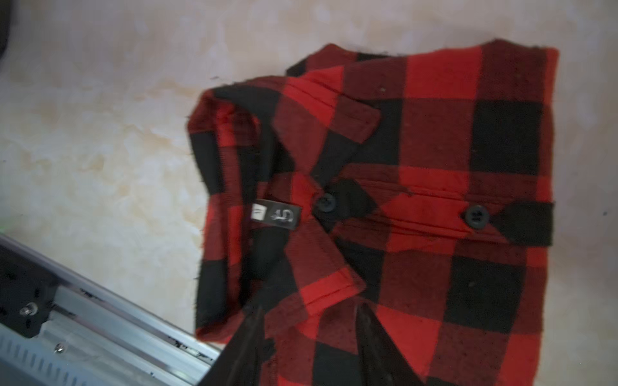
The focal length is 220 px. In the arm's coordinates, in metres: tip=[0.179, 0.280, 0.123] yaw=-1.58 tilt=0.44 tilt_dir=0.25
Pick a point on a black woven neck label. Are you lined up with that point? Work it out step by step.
Black woven neck label: at (275, 213)
Where the gripper would land: (313, 269)
Gap right in the picture: about -0.029 m
Gap up in the picture: about 0.033 m
Picture right, in the arm's axes = (cos(yaw), sin(yaw)) = (cos(-1.58), sin(-1.58)) = (-0.009, -1.000)
Picture up, in the arm's axes = (-sin(yaw), cos(yaw)) = (1.000, -0.009)
Move = gap right * picture right + gap up * picture up = -0.029 * (-0.009, -1.000) + 0.033 * (1.000, -0.009) = (0.033, 0.029) m
Goal = tip + move = (0.179, 0.280) + (0.033, 0.029) = (0.212, 0.309) m
Distance to move = sqrt(0.033^2 + 0.029^2) = 0.044 m
Lined up (within 0.02 m)? 0.044 >= 0.02, so no
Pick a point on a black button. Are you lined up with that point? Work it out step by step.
Black button: at (477, 215)
Where the gripper would land: (313, 269)
Gap right in the picture: about 0.094 m
Gap up in the picture: about 0.038 m
Picture right, in the arm's axes = (cos(yaw), sin(yaw)) = (cos(-1.58), sin(-1.58)) = (-0.009, -1.000)
Picture up, in the arm's axes = (-sin(yaw), cos(yaw)) = (1.000, -0.009)
Move = gap right * picture right + gap up * picture up = 0.094 * (-0.009, -1.000) + 0.038 * (1.000, -0.009) = (0.037, -0.094) m
Goal = tip + move = (0.179, 0.280) + (0.037, -0.094) = (0.216, 0.186) m
Distance to move = sqrt(0.037^2 + (-0.094)^2) = 0.101 m
Lined up (within 0.02 m)? 0.101 >= 0.02, so no
